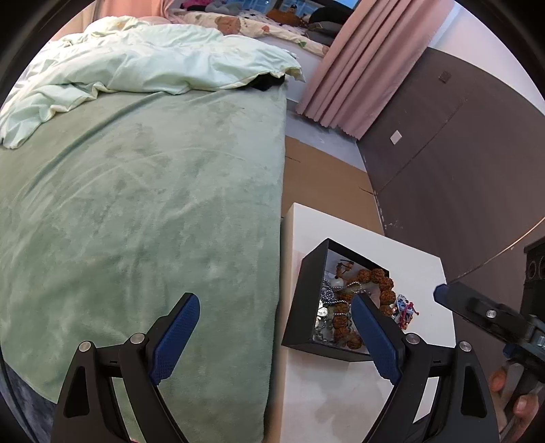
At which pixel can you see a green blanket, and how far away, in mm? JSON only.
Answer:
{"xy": [143, 204], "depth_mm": 224}

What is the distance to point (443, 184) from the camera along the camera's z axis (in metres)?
0.754

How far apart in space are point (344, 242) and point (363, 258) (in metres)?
0.087

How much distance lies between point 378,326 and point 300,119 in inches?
67.46

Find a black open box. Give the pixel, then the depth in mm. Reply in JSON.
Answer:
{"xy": [308, 293], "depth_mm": 209}

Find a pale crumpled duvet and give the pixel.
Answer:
(153, 65)

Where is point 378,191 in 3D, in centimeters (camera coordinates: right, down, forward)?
(69.8, -30.3, 125.4)

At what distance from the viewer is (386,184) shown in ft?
3.896

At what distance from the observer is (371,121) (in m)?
1.374

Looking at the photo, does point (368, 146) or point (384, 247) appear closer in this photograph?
point (384, 247)

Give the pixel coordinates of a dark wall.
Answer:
[460,164]

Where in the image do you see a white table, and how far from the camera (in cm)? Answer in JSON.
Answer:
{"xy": [419, 273], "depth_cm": 36.5}

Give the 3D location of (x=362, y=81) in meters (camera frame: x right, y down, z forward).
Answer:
(0.628, -1.100, 1.091)

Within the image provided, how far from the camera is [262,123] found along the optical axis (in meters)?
0.431

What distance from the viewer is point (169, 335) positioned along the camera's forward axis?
73mm

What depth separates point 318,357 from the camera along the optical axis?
0.211 m

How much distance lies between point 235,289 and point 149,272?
0.097 meters

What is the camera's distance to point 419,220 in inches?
34.80

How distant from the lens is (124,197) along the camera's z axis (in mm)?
217

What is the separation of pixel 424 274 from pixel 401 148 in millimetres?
1084

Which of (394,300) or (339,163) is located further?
(339,163)

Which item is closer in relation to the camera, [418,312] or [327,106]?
[418,312]
